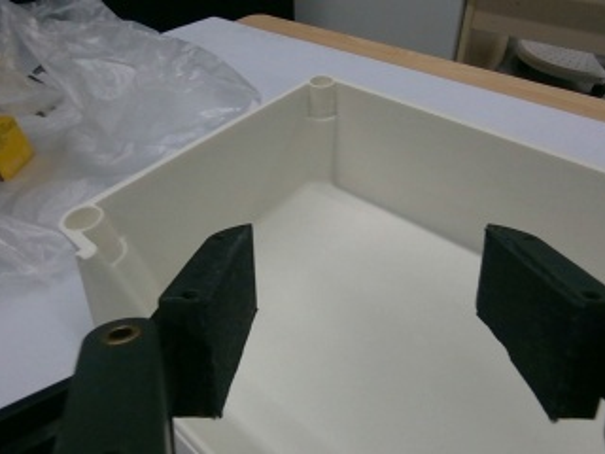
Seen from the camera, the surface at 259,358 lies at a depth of 21.9 centimetres.
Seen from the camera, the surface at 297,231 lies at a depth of 28.5 centimetres.
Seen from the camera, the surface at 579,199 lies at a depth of 20.5 centimetres.
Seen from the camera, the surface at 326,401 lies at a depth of 20.0 centimetres.
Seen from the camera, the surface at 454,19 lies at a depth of 132.4 centimetres.
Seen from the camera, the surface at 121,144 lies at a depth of 35.2 centimetres.
